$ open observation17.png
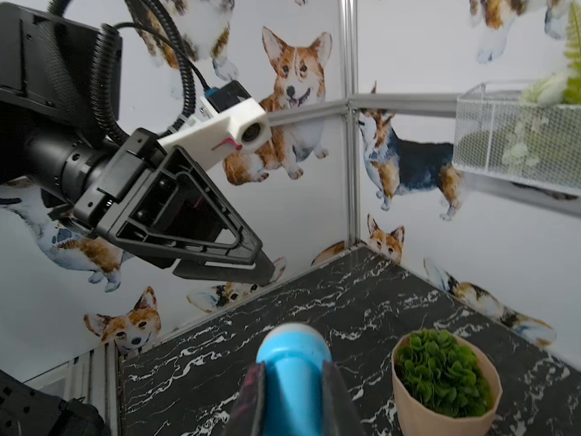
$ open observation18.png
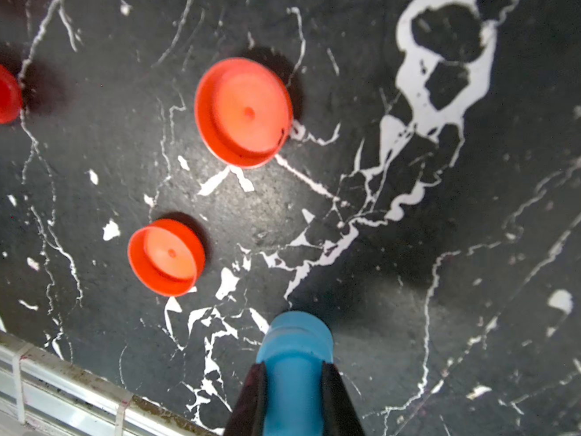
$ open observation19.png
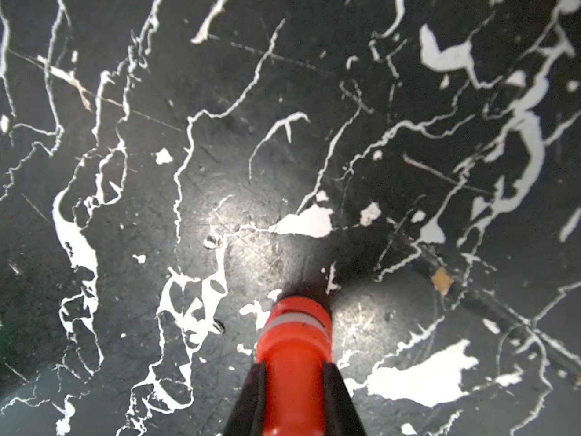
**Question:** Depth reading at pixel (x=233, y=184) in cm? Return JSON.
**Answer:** {"value_cm": 10.3}

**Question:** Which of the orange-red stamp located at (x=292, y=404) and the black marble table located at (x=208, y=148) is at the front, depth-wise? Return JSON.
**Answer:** {"value": "orange-red stamp"}

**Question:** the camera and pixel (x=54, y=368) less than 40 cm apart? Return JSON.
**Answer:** {"value": true}

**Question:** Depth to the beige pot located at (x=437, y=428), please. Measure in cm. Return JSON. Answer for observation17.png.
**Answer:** {"value_cm": 36.6}

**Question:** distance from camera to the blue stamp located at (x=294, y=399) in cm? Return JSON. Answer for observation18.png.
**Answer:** {"value_cm": 8.1}

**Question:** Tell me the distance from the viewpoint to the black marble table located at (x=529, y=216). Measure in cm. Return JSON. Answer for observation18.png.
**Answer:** {"value_cm": 8.0}

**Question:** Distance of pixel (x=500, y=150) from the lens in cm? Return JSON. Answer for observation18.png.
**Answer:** {"value_cm": 7.5}

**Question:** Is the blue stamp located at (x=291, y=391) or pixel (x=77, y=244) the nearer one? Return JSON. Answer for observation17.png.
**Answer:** {"value": "blue stamp located at (x=291, y=391)"}

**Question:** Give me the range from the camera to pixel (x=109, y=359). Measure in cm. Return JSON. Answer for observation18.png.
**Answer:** {"value_cm": 14.9}

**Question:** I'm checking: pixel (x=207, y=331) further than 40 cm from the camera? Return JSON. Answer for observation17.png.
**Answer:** {"value": true}

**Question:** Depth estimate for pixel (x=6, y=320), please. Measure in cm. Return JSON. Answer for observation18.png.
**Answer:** {"value_cm": 15.7}

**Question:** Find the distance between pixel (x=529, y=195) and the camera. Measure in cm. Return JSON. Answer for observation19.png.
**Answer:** {"value_cm": 8.6}

